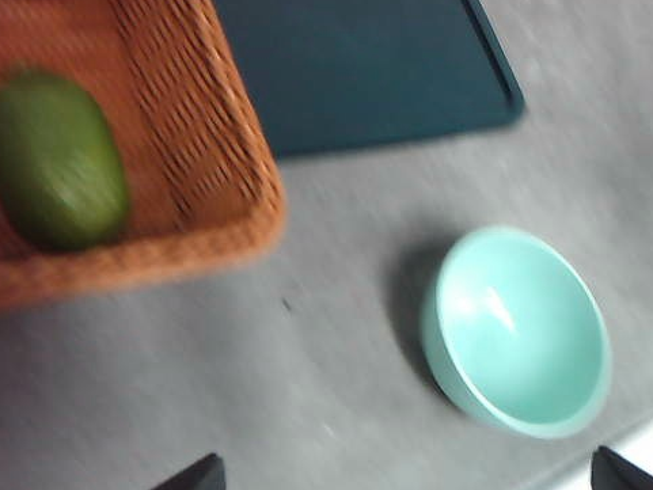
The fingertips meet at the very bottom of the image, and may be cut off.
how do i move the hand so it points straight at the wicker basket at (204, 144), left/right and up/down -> Left by 10.2 cm, then up by 4.5 cm
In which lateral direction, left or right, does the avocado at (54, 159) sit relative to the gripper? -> Left
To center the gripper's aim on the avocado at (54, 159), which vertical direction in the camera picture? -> Up
